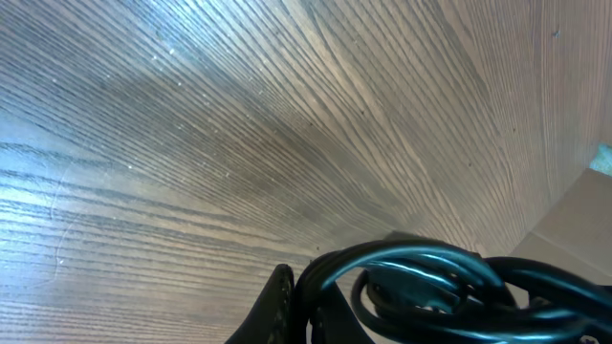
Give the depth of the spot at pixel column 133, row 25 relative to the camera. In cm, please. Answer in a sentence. The distance between the lens and the spot at pixel column 133, row 25 is 16.8 centimetres.
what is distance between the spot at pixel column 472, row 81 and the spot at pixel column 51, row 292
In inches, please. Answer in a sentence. The spot at pixel column 472, row 81 and the spot at pixel column 51, row 292 sit about 17.2 inches from each other.
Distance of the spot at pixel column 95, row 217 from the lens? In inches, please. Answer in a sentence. From where the picture was taken, the spot at pixel column 95, row 217 is about 8.2 inches away.
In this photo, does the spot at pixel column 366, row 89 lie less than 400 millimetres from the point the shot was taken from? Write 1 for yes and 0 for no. 1
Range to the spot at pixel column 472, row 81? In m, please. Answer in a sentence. From the viewpoint of this photo, the spot at pixel column 472, row 81 is 0.353 metres away.
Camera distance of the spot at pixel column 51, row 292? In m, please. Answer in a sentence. The distance between the lens and the spot at pixel column 51, row 292 is 0.218 metres.
